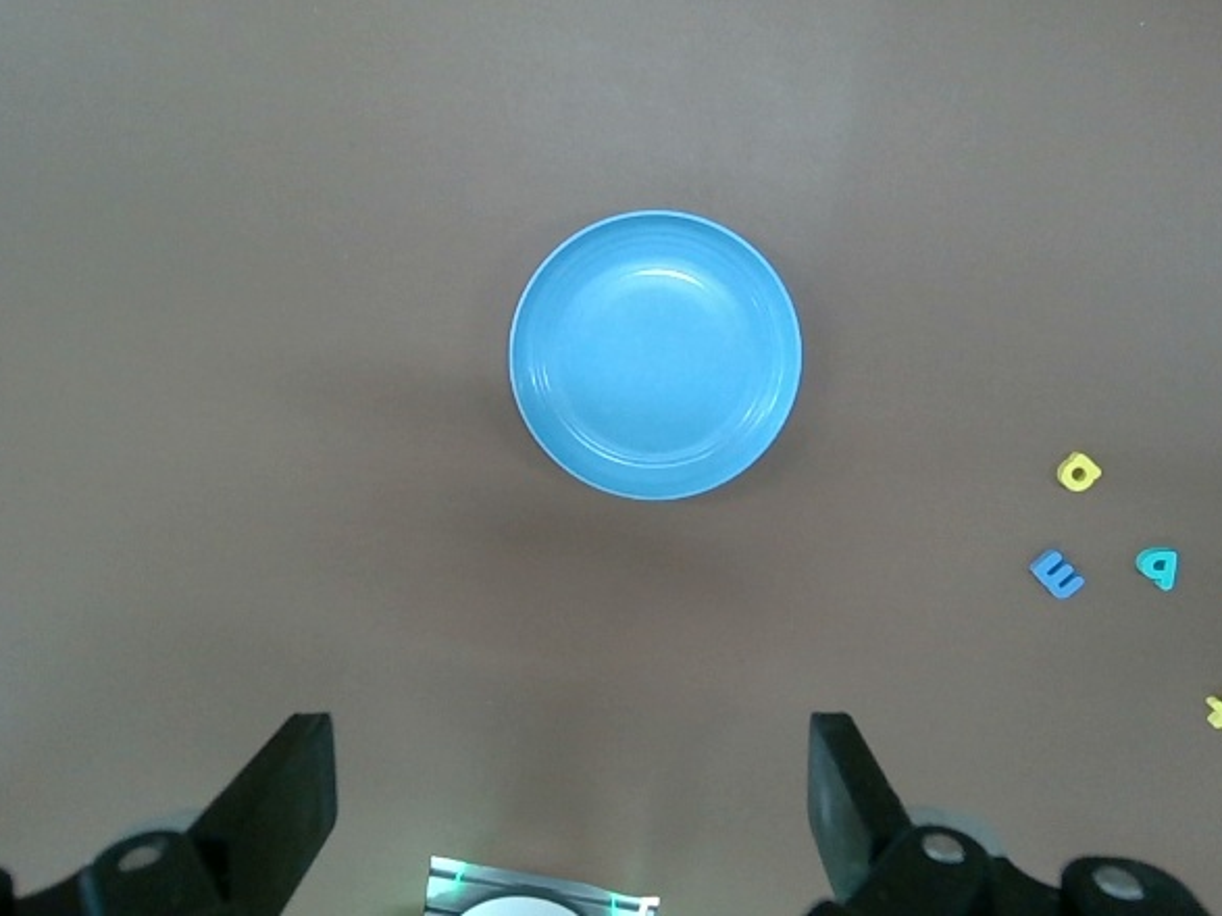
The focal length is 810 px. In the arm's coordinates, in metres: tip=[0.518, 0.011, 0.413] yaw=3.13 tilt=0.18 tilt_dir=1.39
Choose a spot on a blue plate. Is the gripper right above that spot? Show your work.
Blue plate: at (656, 348)
Going straight down, the gripper lands at: (626, 357)
Gap right in the picture ≈ 0.021 m
Gap up in the picture ≈ 0.005 m
Picture right, in the arm's axes = (cos(yaw), sin(yaw)) = (cos(3.13), sin(3.13)) = (-1.000, 0.012)
Picture up, in the arm's axes = (-sin(yaw), cos(yaw)) = (-0.012, -1.000)
Move = gap right * picture right + gap up * picture up = 0.021 * (-1.000, 0.012) + 0.005 * (-0.012, -1.000) = (-0.021, -0.005) m
New position = tip + move = (0.518, 0.011) + (-0.021, -0.005) = (0.497, 0.006) m
Distance to move = sqrt((-0.021)^2 + (-0.005)^2) = 0.022 m
Lined up (within 0.02 m)? 0.022 >= 0.02, so no
